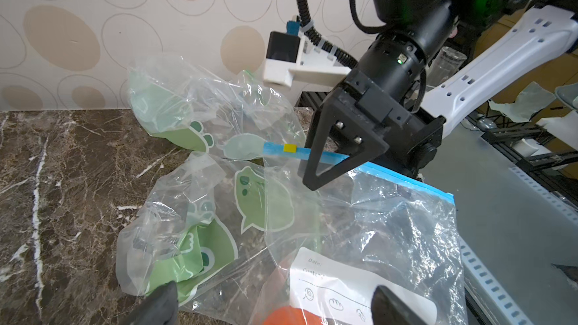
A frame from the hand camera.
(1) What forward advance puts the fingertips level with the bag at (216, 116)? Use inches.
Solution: 12.4 inches ahead.
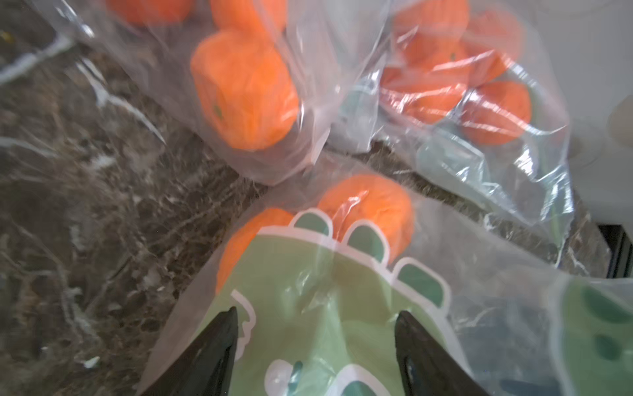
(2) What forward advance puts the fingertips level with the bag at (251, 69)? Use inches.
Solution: 3.2 inches ahead.
